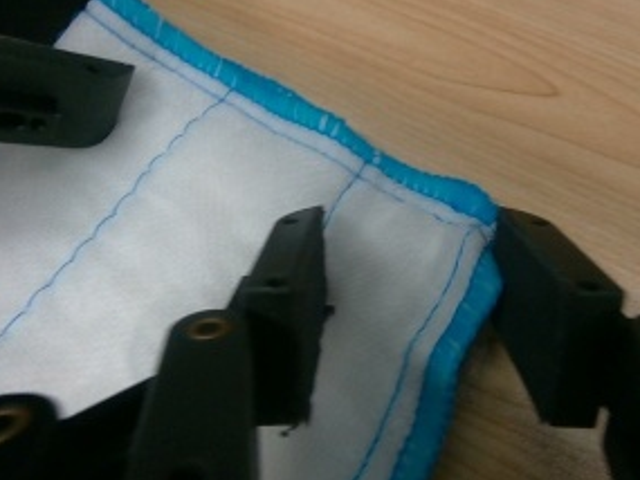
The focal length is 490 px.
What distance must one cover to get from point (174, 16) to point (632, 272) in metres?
0.149

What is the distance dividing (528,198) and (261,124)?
6.7 centimetres

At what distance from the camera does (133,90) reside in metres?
0.130

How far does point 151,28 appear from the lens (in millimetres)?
134

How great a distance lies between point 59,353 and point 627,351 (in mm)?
97

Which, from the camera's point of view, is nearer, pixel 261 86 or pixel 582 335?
pixel 582 335

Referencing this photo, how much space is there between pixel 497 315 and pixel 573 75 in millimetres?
81

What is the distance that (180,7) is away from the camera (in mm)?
156

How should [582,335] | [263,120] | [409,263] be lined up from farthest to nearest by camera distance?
[263,120]
[409,263]
[582,335]

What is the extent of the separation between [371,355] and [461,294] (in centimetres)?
2.0

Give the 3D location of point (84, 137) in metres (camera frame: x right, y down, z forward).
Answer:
(-0.053, -0.023, 0.115)

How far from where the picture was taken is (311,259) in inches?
3.20

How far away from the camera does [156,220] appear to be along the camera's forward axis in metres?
0.105

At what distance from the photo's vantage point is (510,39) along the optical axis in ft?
0.445

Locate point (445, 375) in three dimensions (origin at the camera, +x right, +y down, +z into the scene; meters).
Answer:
(0.022, 0.024, 0.085)

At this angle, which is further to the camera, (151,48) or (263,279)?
(151,48)

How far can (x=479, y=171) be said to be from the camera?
0.121m

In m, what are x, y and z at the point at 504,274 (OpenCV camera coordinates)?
(0.033, 0.006, 0.086)

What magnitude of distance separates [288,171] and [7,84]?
68mm

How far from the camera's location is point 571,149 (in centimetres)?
12.0

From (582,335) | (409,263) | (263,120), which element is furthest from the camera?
(263,120)

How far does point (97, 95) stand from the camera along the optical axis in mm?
107

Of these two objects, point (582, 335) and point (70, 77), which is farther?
point (70, 77)
